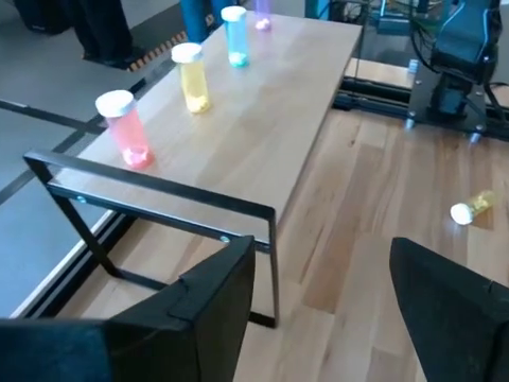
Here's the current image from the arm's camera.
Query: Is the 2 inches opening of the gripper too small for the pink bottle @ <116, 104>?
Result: no
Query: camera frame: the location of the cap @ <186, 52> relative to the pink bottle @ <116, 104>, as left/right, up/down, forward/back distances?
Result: right 1.4 inches, then up 2.5 inches, then forward 2.2 inches
